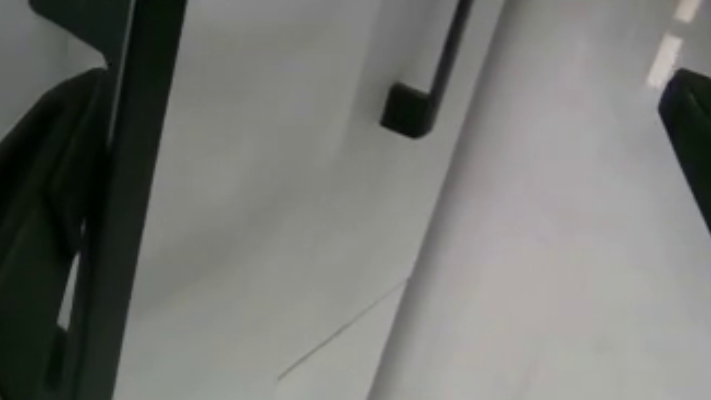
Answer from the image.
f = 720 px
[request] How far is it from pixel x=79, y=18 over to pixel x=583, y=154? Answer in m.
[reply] 0.436 m or so.
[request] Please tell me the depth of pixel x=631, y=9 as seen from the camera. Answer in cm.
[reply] Maybe 45.7 cm.
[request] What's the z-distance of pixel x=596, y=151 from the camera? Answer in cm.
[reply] 49.6 cm, roughly.
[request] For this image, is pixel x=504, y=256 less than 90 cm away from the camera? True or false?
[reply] true
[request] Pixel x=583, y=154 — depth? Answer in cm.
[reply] Estimated at 50.1 cm.
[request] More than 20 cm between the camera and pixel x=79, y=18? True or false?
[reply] false
